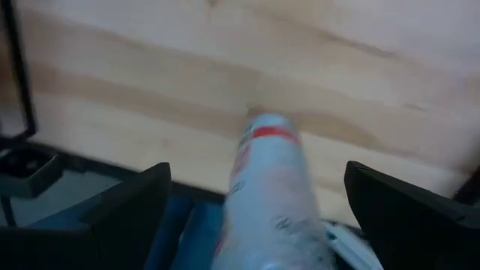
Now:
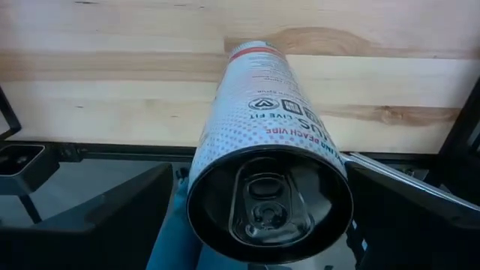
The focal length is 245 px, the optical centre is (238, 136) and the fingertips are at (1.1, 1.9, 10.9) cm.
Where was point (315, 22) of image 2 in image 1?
[332, 111]
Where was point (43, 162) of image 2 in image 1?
[50, 169]
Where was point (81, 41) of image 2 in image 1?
[117, 75]
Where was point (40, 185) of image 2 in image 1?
[41, 192]
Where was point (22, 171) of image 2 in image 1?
[31, 177]
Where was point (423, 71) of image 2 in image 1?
[417, 173]
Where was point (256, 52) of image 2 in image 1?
[279, 136]
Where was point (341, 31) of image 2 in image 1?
[353, 125]
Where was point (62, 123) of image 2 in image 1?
[77, 137]
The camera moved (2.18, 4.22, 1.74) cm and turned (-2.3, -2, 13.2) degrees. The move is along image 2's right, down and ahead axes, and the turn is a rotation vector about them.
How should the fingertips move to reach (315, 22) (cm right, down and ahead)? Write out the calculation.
Match in image 1: (332, 111)
Lens distortion: small
Corrected for the turn = (332, 111) rotated by (2.3, 2, -13.2) degrees = (333, 78)
Parallax in y = 78 - 22 = 56 px
Pixels from centre = 78 - 136 = -58 px
Depth = (focal length * move down - pixels from centre * move ahead) / parallax = (245 * 4.22 - (-58) * 1.74) / 56 = (1033.9 - (-100.92)) / 56 = 1134.82 / 56 = 20.3 cm
Right of the camera = (x - centre x) * depth / focal length = (315 - 238) * 20.3 / 245 = 6.4 cm
Down from the camera = (y - centre y) * depth / focal length = (22 - 136) * 20.3 / 245 = -9.4 cm
From the fingertips = (right, down, depth) - fingertips = (6.4, -9.4, 20.3) - (1.1, 1.9, 10.9) = (5.3, -11.3, 9.4) cm
Between the fingers? no
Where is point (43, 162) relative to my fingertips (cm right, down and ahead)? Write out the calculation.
Match in image 1: (50, 169)
Lens distortion: small
Corrected for the turn = (50, 169) rotated by (2.3, 2, -13.2) degrees = (75, 198)
Parallax in y = 198 - 162 = 36 px
Pixels from centre = 198 - 136 = 62 px
Depth = (focal length * move down - pixels from centre * move ahead) / parallax = (245 * 4.22 - 62 * 1.74) / 36 = (1033.9 - 107.88) / 36 = 926.02 / 36 = 25.7 cm
Right of the camera ≈ -20.8 cm
Down from the camera ≈ 2.8 cm
From the fingertips = (right, down, depth) - fingertips = (-20.8, 2.8, 25.7) - (1.1, 1.9, 10.9) = (-21.9, 0.9, 14.8) cm
Between the fingers? no
